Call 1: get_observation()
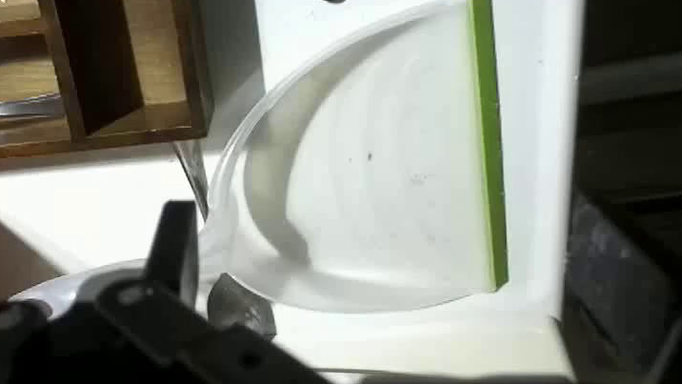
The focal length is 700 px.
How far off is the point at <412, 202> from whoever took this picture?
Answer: Estimated at 0.475 metres.
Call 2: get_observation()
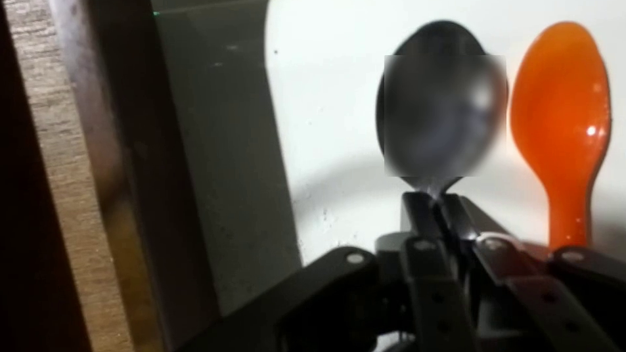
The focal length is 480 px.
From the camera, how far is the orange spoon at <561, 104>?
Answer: About 0.160 metres.
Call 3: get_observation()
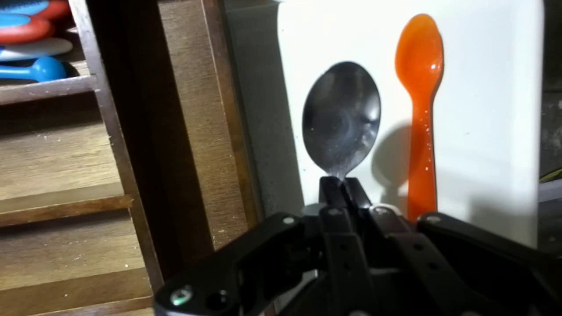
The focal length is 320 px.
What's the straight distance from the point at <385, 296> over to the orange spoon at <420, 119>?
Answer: That's roughly 0.186 metres.
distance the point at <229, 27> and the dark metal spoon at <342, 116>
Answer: roughly 0.124 metres
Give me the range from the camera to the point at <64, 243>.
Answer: 0.245 metres from the camera.
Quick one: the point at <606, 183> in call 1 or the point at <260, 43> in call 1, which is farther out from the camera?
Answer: Looks like the point at <606, 183> in call 1.
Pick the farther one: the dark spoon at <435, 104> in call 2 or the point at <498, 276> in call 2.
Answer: It's the dark spoon at <435, 104> in call 2.
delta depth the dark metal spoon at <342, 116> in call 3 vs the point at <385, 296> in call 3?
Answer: That's about 0.068 metres.
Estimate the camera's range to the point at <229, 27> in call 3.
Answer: Around 0.229 metres.
